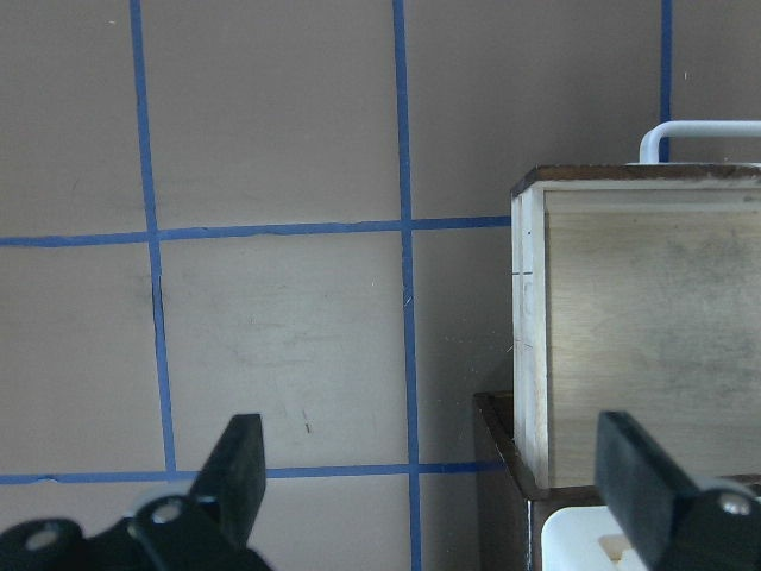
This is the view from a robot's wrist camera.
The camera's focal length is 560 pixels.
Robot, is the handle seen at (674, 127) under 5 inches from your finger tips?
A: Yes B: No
B
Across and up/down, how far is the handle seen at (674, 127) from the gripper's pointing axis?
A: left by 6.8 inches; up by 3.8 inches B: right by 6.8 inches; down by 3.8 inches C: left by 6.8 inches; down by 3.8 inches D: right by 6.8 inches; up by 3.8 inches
D
